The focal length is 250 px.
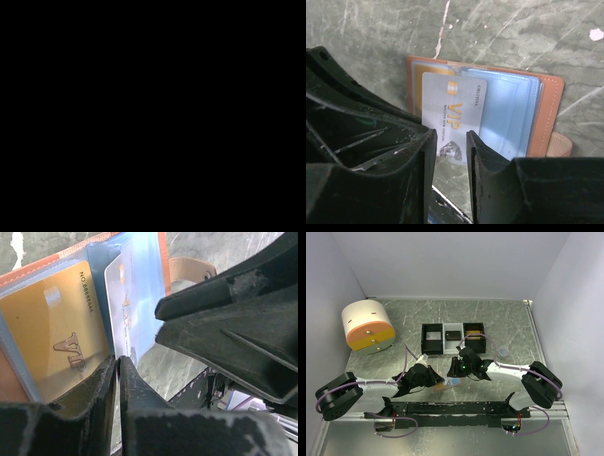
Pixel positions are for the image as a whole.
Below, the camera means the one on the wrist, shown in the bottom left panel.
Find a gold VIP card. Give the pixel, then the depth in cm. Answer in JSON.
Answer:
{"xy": [51, 336], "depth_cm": 13.2}

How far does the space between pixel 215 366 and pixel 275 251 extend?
7.7 cm

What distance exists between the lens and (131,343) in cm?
17.0

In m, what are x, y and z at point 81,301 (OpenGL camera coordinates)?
(-0.039, 0.025, -0.143)

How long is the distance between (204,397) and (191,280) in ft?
0.724

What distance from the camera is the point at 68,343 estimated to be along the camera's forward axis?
143mm

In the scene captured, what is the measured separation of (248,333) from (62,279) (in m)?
0.103

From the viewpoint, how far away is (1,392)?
120 mm

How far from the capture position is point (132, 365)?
4.94 inches

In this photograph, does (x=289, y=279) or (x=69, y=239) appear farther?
(x=289, y=279)

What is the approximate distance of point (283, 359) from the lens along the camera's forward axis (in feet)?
0.461

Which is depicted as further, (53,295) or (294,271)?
(294,271)

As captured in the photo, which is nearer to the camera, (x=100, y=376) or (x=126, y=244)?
(x=100, y=376)

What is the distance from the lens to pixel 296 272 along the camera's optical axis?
15.4 centimetres

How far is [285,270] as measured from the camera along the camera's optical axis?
6.05 inches

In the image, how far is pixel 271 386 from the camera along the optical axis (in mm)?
153

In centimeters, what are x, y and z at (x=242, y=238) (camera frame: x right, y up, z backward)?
(13.3, 15.0, -36.2)

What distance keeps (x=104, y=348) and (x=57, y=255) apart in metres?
0.067
